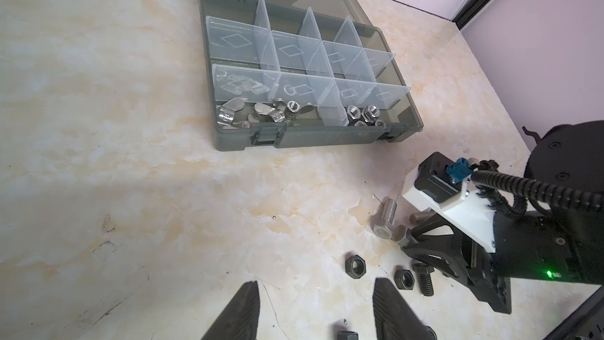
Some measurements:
### Treating the picture as a map oriented with north at the top, which is further south: the black nut at (x=354, y=265) or the silver nut at (x=236, y=103)?
the black nut

### If the silver nut at (x=236, y=103) and the black nut at (x=354, y=265) swapped places, which way would the black nut at (x=354, y=265) have to move across the image, left or right?
left

### In the camera image, which side of the black nut at (x=354, y=265), right or left, is the one nearer the gripper?
left

